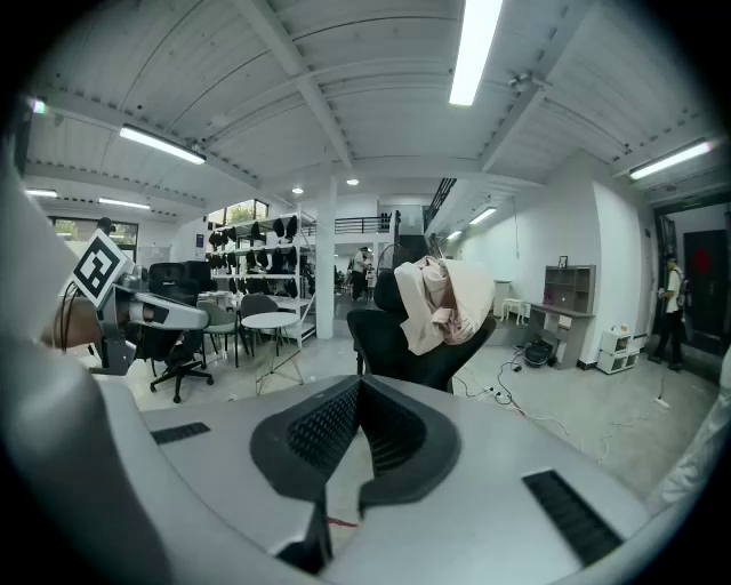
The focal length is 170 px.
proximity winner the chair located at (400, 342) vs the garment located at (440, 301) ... garment
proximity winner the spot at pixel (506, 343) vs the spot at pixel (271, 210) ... spot at pixel (506, 343)
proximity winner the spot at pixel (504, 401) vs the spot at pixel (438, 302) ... spot at pixel (438, 302)
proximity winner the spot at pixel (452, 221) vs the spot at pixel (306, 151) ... spot at pixel (306, 151)
